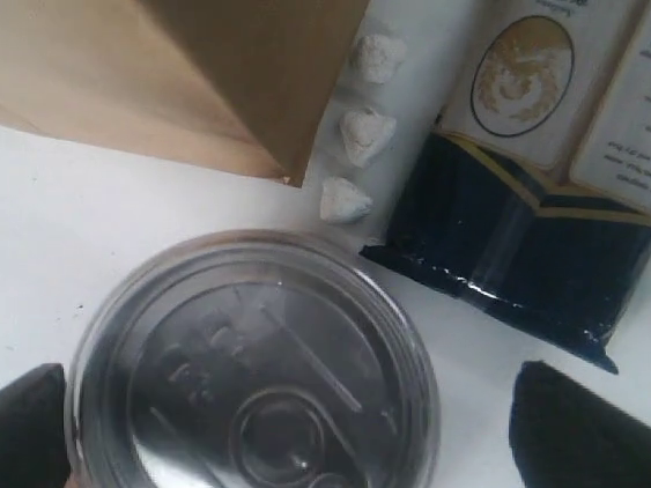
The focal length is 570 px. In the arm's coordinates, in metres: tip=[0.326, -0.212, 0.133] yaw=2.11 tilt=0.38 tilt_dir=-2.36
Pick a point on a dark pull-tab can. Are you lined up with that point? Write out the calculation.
Dark pull-tab can: at (251, 405)
Where the gripper would land: (293, 403)
Error right in the picture ≈ -0.008 m
Error up in the picture ≈ 0.000 m
Picture right, in the arm's axes = (cos(yaw), sin(yaw)) = (cos(2.11), sin(2.11)) = (-0.513, 0.858)
Picture up, in the arm's axes = (-sin(yaw), cos(yaw)) = (-0.858, -0.513)
Move = error right * picture right + error up * picture up = -0.008 * (-0.513, 0.858) + 0.000 * (-0.858, -0.513) = (0.004, -0.007) m
New position = tip + move = (0.326, -0.212) + (0.004, -0.007) = (0.330, -0.219) m
Length of the move = sqrt(0.004^2 + (-0.007)^2) = 0.008 m
Lined up (within 0.02 m)? 0.008 < 0.02, so yes
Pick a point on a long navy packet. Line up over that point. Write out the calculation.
Long navy packet: at (507, 231)
Where the gripper would land: (293, 403)
Error right in the picture ≈ 0.069 m
Error up in the picture ≈ 0.040 m
Picture right, in the arm's axes = (cos(yaw), sin(yaw)) = (cos(2.11), sin(2.11)) = (-0.513, 0.858)
Picture up, in the arm's axes = (-sin(yaw), cos(yaw)) = (-0.858, -0.513)
Move = error right * picture right + error up * picture up = 0.069 * (-0.513, 0.858) + 0.040 * (-0.858, -0.513) = (-0.070, 0.039) m
New position = tip + move = (0.326, -0.212) + (-0.070, 0.039) = (0.256, -0.173) m
Length of the move = sqrt((-0.070)^2 + 0.039^2) = 0.080 m
Lined up before moving (within 0.02 m)? 0.080 >= 0.02, so no
